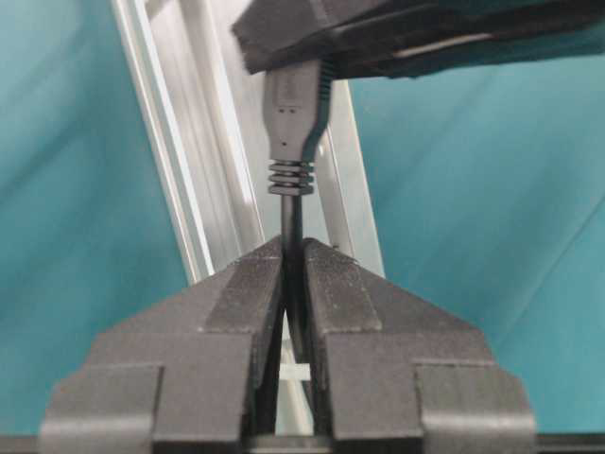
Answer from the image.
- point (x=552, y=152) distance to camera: 0.28 metres
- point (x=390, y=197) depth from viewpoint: 0.24 metres
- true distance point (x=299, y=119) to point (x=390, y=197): 0.10 metres
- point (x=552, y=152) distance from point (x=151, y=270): 0.19 metres
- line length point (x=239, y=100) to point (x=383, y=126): 0.06 metres
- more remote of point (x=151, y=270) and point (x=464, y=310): Point (x=464, y=310)
